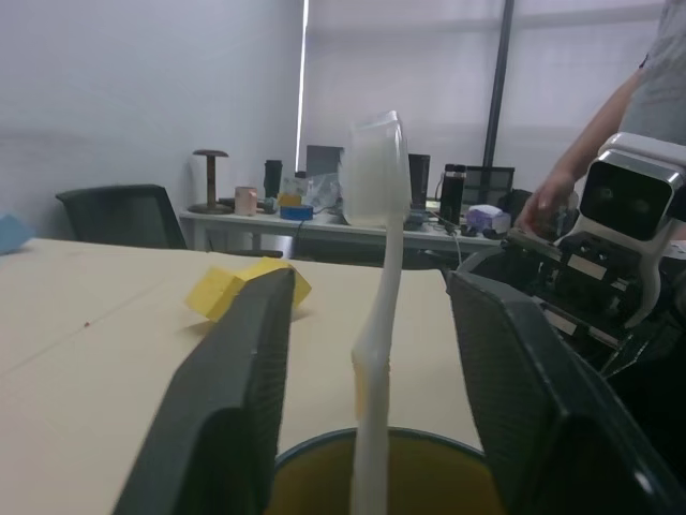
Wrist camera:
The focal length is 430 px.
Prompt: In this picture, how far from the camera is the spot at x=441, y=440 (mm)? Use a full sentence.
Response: Relative to the camera, the spot at x=441, y=440 sits at a depth of 136 mm.

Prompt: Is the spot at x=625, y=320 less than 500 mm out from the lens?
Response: Yes

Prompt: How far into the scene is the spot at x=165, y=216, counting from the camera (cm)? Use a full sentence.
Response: The camera is separated from the spot at x=165, y=216 by 112.7 cm.

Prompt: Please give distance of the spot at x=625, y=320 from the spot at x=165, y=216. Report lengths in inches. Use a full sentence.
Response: Measured in 3D, the distance from the spot at x=625, y=320 to the spot at x=165, y=216 is 43.6 in.

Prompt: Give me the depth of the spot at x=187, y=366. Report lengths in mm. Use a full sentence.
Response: In camera coordinates, the spot at x=187, y=366 has a depth of 64 mm.

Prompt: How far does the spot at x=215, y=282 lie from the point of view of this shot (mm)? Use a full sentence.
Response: In camera coordinates, the spot at x=215, y=282 has a depth of 433 mm.

